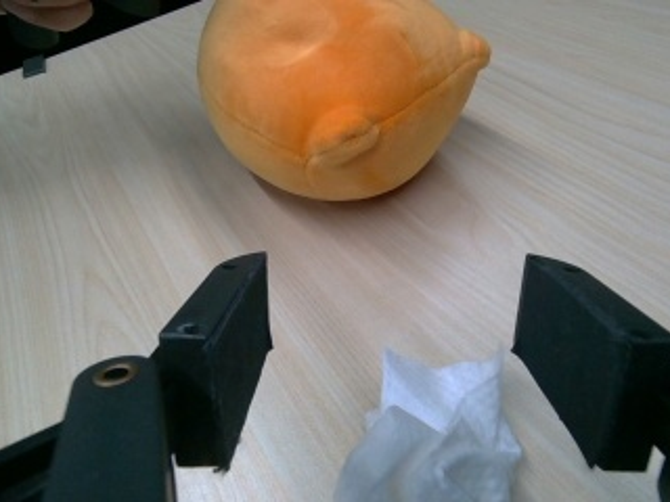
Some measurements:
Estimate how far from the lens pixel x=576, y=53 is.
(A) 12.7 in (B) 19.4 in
(A) 12.7 in
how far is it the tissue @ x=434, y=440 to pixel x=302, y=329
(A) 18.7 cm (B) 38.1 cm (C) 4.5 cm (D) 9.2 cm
(D) 9.2 cm
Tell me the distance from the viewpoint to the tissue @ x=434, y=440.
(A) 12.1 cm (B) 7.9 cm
(A) 12.1 cm
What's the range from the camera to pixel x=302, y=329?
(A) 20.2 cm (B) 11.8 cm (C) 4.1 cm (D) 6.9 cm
(A) 20.2 cm
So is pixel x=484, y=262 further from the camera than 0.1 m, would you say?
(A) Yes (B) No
(A) Yes
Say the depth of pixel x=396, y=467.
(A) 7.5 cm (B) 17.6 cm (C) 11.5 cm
(C) 11.5 cm
